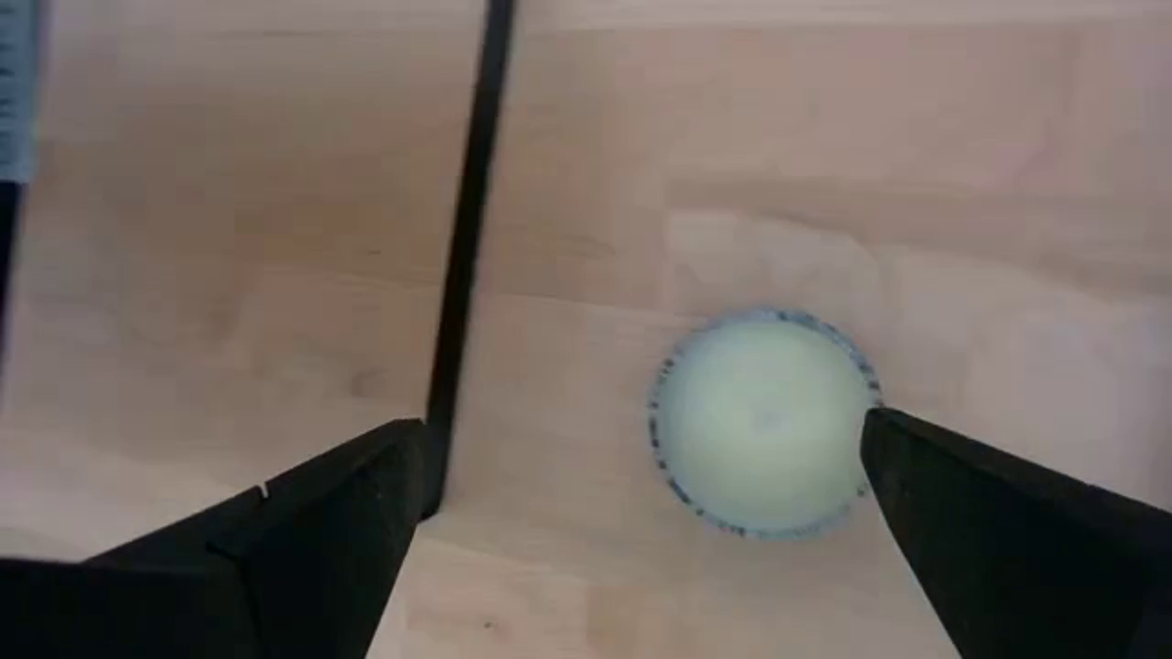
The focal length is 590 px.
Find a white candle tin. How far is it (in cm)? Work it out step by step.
Pixel: (764, 421)
Edges: (752, 536), (772, 310)
Apparent size = sqrt((772 - 752)**2 + (536 - 310)**2) = 227 px
Physical size ~ 6.0 cm
Depth = focal length * physical size / apparent size = 590 * 6.0 / 227 = 15.6 cm
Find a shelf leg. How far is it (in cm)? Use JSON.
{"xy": [466, 238], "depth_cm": 22.3}
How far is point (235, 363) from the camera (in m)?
0.26
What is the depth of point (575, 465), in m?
0.20
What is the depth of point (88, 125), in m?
0.29
